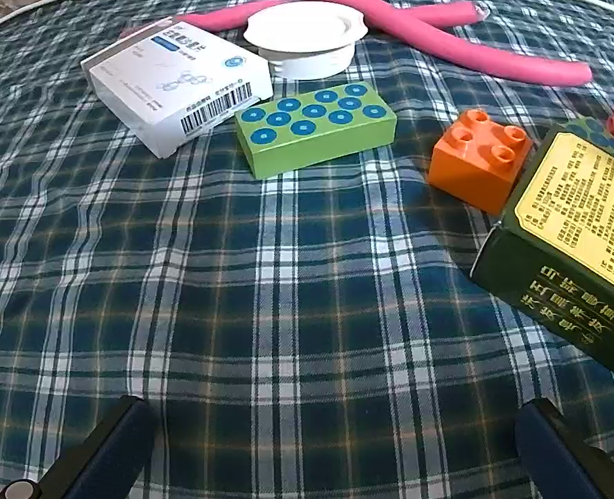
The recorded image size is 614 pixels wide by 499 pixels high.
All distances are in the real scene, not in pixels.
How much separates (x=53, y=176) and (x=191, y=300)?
0.107 meters

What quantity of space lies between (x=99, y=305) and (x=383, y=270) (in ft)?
0.318

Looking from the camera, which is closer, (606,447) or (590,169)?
(606,447)

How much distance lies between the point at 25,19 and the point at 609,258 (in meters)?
0.515

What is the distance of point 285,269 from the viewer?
0.139 meters

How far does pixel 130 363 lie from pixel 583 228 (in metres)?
0.142

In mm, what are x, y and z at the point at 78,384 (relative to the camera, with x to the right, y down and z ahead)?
(-73, 41, 117)

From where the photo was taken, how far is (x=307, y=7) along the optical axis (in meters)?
0.217

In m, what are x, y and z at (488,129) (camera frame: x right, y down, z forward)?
(0.070, -0.048, 0.151)

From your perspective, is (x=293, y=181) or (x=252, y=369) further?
(x=293, y=181)

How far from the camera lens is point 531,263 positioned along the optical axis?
10.8 cm

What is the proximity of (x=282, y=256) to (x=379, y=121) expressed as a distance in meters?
0.067

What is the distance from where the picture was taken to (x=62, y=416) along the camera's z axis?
11.1 centimetres

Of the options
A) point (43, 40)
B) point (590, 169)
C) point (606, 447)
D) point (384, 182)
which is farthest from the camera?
point (43, 40)

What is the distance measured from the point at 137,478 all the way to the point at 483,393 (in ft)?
0.335

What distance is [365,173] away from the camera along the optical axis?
0.162 meters

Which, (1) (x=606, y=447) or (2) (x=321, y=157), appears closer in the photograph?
(1) (x=606, y=447)

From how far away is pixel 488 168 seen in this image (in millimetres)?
138

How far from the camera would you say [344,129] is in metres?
0.159

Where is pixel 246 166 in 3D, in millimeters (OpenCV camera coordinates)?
(-24, -33, 169)

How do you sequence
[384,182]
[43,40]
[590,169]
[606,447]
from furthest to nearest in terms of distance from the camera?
[43,40], [384,182], [590,169], [606,447]

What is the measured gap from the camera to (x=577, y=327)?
0.109 metres

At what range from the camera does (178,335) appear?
0.127 m
